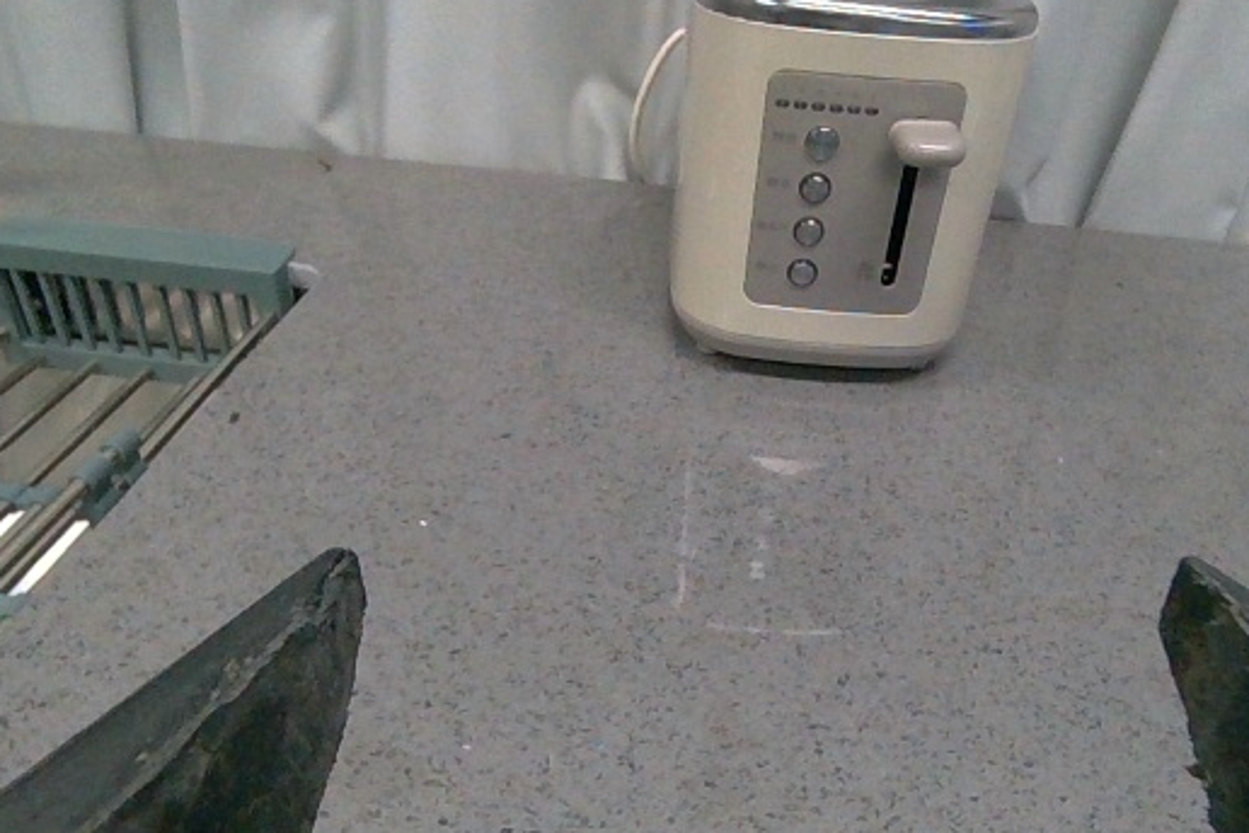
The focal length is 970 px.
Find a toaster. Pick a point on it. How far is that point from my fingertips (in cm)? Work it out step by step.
Where the fingertips would meet: at (762, 582), depth ≈ 10.2 cm
Toaster: at (855, 54), depth ≈ 39.7 cm
Forward = object depth - fingertip depth = 39.7 - 10.2 = 29.5 cm
Right of the fingertips ≈ 6.8 cm
Down from the fingertips ≈ -16.3 cm
Straight-line distance = sqrt(forward^2 + right^2 + down^2) = sqrt(29.5^2 + 6.8^2 + (-16.3)^2) = 34.4 cm
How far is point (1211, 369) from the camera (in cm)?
53.2
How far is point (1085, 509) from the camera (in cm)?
41.7
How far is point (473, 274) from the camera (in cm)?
58.0
